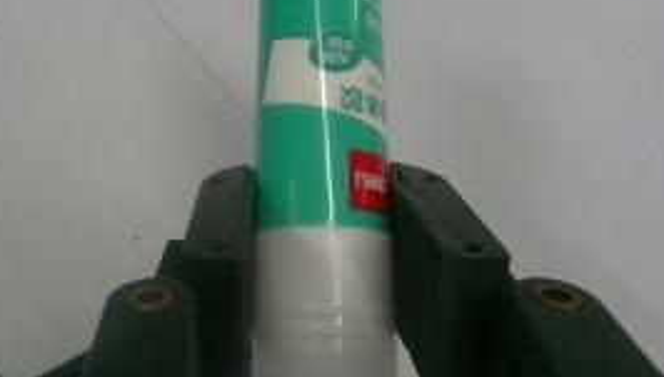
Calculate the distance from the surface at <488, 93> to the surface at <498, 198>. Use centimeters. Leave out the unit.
3.8

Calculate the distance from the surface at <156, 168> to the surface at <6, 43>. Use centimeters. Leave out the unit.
8.8

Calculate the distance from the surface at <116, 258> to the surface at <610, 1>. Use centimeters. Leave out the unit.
19.5

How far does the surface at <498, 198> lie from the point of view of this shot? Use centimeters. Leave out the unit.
17.7

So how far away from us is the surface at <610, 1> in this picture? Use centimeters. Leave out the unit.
20.6

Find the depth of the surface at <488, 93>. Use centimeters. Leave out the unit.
19.2

